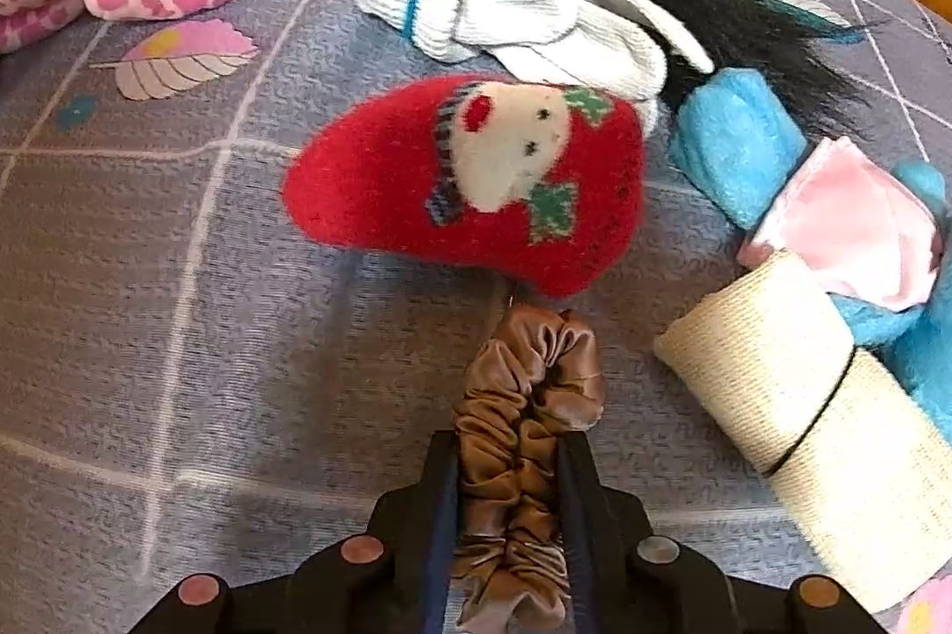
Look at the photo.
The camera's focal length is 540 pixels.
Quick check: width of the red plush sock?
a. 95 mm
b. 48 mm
b
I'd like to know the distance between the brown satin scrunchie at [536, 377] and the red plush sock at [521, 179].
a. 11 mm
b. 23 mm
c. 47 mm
c
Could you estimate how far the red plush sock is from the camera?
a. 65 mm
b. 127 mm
b
